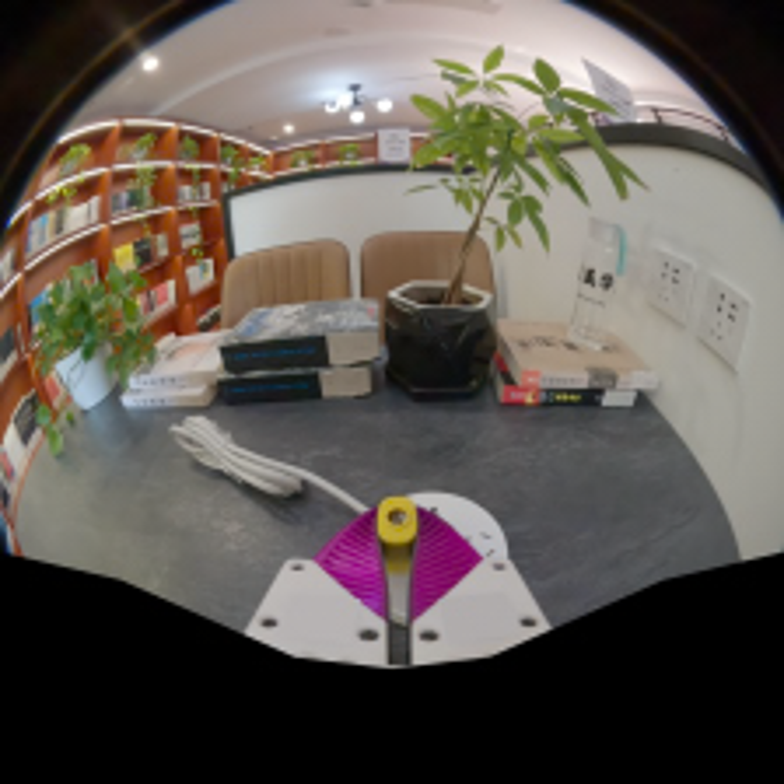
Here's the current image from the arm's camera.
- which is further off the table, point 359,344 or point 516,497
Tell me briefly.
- It's point 359,344.
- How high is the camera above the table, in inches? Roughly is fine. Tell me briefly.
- The camera is at 8 inches.
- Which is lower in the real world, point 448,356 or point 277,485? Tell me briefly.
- Point 277,485 is lower.
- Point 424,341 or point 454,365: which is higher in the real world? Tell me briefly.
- It's point 424,341.
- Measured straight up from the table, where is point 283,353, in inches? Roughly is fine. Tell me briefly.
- Its height is 3 inches.
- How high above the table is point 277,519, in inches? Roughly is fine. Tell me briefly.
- Its height is 0 inches.
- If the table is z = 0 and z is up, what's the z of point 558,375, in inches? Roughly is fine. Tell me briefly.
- It's 2 inches up.
